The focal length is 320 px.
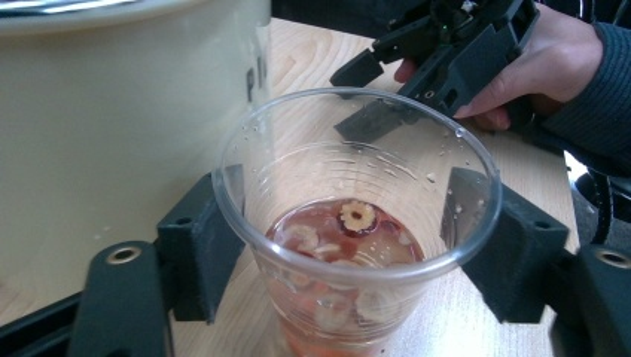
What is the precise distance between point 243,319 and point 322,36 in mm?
332

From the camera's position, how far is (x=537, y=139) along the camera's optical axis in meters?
0.25

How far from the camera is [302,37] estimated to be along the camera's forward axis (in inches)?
14.74

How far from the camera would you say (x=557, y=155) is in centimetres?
24.6

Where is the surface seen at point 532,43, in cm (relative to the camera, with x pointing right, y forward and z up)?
(13.9, 20.6, 8.7)

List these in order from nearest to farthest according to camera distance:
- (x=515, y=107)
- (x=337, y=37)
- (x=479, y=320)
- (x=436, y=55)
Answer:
(x=479, y=320) < (x=436, y=55) < (x=515, y=107) < (x=337, y=37)

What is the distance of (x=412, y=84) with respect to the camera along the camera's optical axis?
195 mm

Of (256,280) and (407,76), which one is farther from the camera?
(407,76)

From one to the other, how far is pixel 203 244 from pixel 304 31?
0.37 m

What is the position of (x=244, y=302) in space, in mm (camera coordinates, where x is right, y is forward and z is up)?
(-34, 153, -59)

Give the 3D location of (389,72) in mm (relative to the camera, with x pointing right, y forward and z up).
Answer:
(72, 317, 105)

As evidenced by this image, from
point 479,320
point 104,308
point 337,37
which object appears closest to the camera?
point 104,308

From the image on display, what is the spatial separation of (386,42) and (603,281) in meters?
0.23

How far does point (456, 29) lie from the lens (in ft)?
0.64

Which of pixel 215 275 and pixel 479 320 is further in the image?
pixel 479 320

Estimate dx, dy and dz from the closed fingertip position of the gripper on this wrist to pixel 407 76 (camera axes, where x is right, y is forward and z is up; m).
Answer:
(0.062, 0.141, 0.088)

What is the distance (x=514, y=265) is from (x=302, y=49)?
0.33m

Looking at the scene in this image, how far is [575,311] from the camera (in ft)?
0.20

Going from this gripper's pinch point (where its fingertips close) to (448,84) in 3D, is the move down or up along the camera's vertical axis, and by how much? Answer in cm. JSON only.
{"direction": "up", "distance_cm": 6.2}

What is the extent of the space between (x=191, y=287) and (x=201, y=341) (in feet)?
0.27

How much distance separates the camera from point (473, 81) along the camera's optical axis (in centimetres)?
19.1

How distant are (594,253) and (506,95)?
183mm

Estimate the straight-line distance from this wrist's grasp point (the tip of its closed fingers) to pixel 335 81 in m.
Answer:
0.18

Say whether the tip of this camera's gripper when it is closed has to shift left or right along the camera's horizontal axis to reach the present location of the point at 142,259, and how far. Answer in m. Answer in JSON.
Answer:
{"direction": "left", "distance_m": 0.045}

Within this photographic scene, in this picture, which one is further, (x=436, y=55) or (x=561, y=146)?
(x=561, y=146)

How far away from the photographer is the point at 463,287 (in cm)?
16.4

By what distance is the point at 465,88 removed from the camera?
0.19 metres
